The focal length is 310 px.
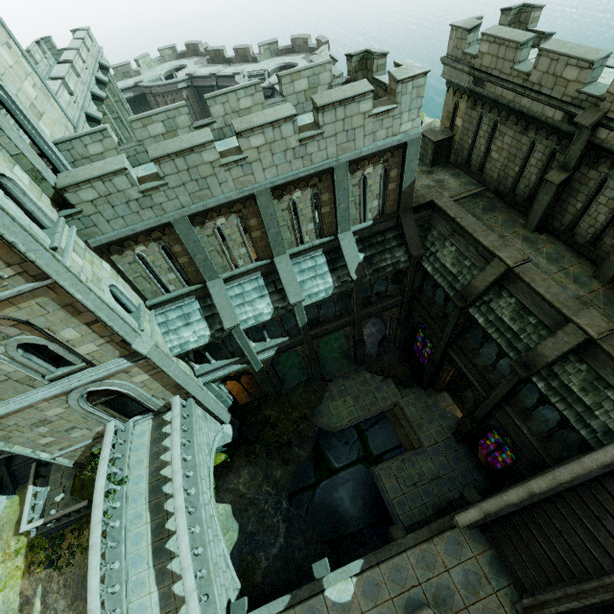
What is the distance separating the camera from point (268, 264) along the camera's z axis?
14.4m

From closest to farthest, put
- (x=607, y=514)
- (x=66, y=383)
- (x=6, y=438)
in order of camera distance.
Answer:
(x=607, y=514)
(x=66, y=383)
(x=6, y=438)

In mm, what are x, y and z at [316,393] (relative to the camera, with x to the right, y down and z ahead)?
(630, 6001, 21219)

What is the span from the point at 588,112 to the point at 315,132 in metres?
9.14

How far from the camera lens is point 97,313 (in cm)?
991

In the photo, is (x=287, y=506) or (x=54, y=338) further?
(x=287, y=506)

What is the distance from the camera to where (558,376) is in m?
10.9

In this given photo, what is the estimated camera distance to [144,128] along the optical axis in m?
11.7

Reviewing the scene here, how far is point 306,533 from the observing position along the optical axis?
55.6ft

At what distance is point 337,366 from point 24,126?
19.6 meters

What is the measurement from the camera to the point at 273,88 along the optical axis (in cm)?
2938

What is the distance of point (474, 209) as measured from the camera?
1522 centimetres

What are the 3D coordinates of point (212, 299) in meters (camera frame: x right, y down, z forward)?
(-4.45, -0.34, 14.45)

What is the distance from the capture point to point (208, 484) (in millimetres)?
13797

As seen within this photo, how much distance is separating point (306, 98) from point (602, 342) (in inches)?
550

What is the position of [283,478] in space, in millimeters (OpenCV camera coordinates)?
(-1440, 10494, 18812)

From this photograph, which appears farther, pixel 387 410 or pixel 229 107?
pixel 387 410

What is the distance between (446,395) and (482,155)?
1424 centimetres

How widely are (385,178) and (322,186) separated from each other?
298 centimetres

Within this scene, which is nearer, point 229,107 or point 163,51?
point 229,107

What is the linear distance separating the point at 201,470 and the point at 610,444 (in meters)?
15.0

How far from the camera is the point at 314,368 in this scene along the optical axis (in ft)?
65.4

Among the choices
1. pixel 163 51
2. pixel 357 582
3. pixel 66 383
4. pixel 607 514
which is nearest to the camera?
pixel 607 514
